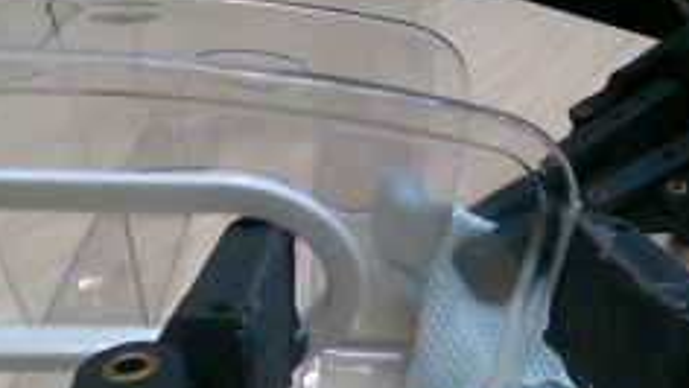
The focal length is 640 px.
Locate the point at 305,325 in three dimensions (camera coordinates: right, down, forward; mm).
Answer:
(-6, 20, 98)

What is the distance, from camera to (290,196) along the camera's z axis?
3.46 inches

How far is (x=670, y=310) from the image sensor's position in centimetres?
6.8

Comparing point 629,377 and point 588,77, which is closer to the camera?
point 629,377

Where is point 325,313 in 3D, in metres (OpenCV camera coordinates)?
(-0.003, 0.018, 0.097)

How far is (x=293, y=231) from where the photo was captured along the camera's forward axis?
9.1 centimetres

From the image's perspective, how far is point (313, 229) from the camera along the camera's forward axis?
90mm

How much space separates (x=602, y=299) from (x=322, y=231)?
0.04 metres

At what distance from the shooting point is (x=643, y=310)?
0.235 feet

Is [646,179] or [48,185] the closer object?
[48,185]

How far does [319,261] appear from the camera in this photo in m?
0.10

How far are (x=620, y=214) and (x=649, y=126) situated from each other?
0.111ft

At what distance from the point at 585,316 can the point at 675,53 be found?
15.0cm

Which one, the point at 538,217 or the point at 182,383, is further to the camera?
the point at 538,217

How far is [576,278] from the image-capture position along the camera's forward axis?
8.6 cm

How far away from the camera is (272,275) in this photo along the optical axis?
8.3 cm

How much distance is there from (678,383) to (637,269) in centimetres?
1.4
